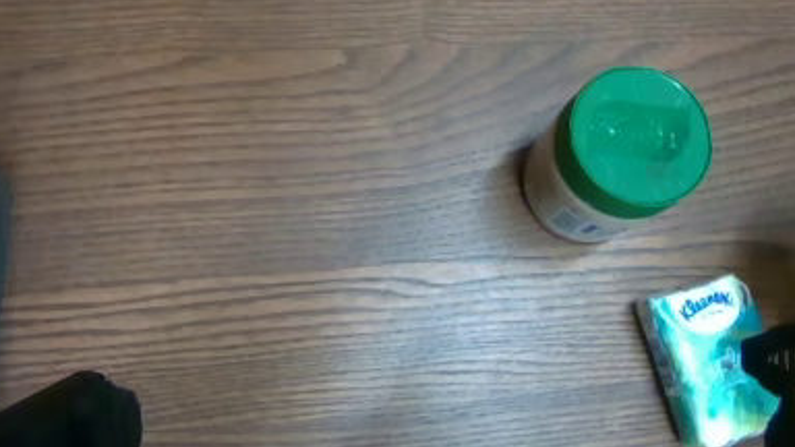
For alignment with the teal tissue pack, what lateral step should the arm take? About 12.2 centimetres right.
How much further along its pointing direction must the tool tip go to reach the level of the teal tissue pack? 19.3 centimetres in the pointing direction.
